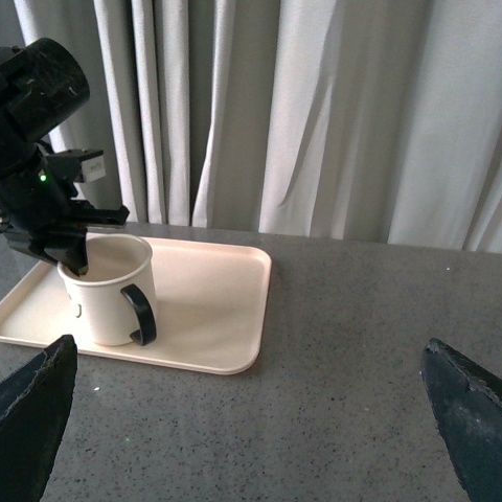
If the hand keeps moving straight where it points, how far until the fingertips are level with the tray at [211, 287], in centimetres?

36.0 centimetres

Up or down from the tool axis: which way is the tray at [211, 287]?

down

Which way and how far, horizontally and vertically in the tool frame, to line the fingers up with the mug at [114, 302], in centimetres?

10.3 centimetres to the left, 16.4 centimetres down

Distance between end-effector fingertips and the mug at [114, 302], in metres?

0.308 metres

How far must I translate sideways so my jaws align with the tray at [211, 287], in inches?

0.6 inches to the left

